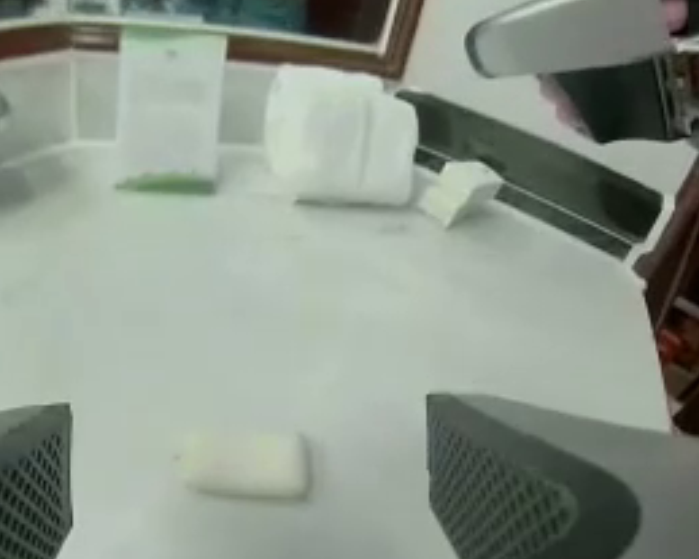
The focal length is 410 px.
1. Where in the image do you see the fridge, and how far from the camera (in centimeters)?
no fridge in this image
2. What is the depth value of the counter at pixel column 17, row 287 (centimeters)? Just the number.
21.1
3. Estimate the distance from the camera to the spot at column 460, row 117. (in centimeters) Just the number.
46.3
